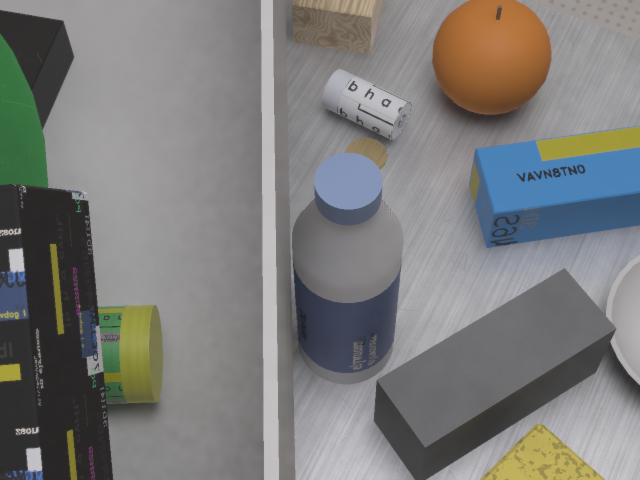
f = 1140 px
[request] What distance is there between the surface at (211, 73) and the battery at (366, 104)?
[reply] around 10.9 cm
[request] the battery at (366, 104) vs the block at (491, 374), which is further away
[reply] the battery
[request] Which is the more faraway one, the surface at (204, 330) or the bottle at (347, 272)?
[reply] the surface at (204, 330)
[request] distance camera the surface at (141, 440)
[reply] around 60.5 cm
